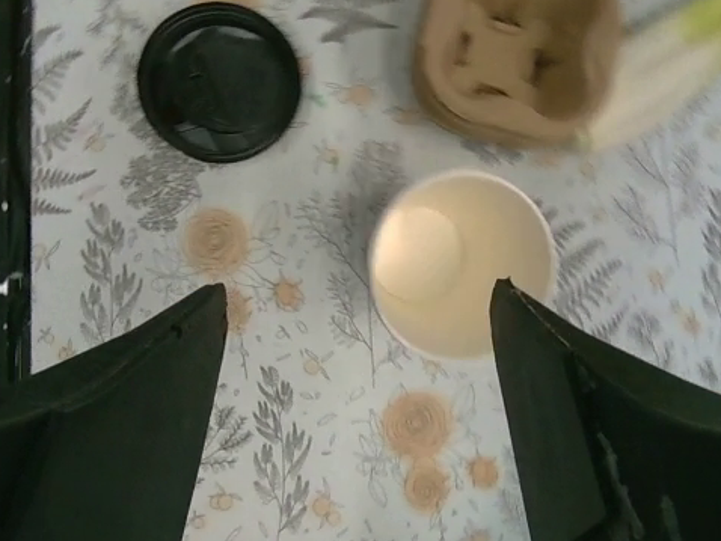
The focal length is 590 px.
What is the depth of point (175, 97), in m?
0.34
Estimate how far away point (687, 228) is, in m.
0.40
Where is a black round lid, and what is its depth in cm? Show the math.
Location: (217, 65)
Opposite edges: (138, 82), (300, 82)
Size in pixels = 300 − 138 = 162 px
Physical size ≈ 9.1 cm
Distance = focal length × physical size / size in pixels = 590 × 9.1 / 162 = 33.1 cm
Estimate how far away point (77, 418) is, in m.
0.07
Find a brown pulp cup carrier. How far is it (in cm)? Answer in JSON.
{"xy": [519, 41], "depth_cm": 35.1}
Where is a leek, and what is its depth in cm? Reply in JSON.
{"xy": [681, 53], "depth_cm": 35.7}
